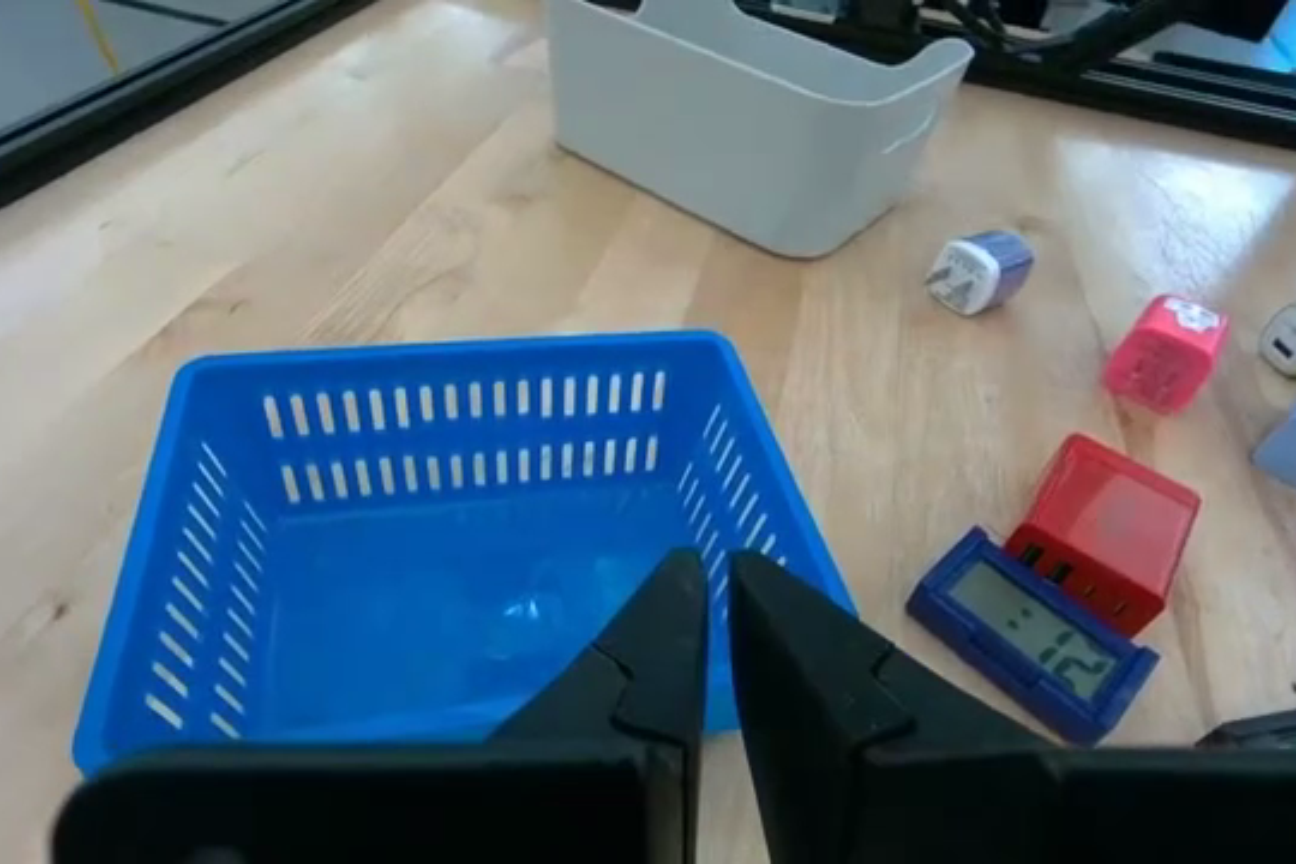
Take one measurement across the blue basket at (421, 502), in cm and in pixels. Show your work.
Actual size ≈ 15.2 cm
Edges: (122, 566), (809, 519)
Size in the image = √((809 − 122)² + (566 − 519)²) = 689 px
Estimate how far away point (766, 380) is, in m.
0.319
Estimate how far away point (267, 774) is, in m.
0.036
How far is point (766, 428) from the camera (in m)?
0.213
